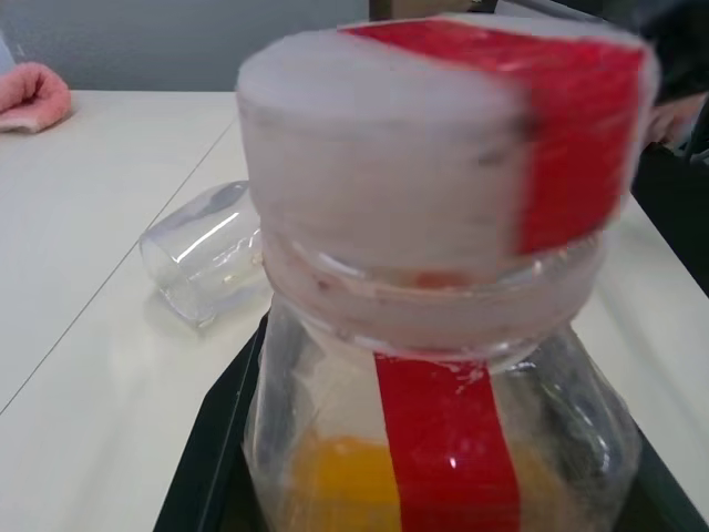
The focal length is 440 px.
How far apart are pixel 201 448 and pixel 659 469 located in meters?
0.067

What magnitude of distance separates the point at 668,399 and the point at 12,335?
0.378 metres

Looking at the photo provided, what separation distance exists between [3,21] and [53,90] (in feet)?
0.949

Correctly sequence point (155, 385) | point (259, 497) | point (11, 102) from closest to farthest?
1. point (259, 497)
2. point (155, 385)
3. point (11, 102)

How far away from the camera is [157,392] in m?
0.231

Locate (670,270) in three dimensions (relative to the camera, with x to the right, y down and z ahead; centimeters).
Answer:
(21.1, 0.3, 29.3)

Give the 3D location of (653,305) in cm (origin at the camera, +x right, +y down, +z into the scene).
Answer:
(18.2, 2.4, 26.7)

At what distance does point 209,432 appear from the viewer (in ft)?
0.208

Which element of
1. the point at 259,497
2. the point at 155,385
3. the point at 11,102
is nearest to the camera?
the point at 259,497

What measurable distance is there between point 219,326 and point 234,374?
20.2cm

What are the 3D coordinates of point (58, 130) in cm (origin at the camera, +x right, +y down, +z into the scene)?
(-37.1, -17.0, 53.4)

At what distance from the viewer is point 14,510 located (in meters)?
0.187

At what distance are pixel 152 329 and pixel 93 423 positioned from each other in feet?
0.209

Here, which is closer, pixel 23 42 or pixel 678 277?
pixel 678 277

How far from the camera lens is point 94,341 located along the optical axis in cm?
26.0

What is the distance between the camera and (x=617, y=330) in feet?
0.825

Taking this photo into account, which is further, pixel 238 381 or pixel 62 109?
pixel 62 109

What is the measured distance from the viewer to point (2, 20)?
2.369 ft

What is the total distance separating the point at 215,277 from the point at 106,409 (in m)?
0.095

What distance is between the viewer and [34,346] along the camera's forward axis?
0.261 m

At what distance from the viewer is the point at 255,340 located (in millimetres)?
80

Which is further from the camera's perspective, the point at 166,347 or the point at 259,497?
the point at 166,347

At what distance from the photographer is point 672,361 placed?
0.237m
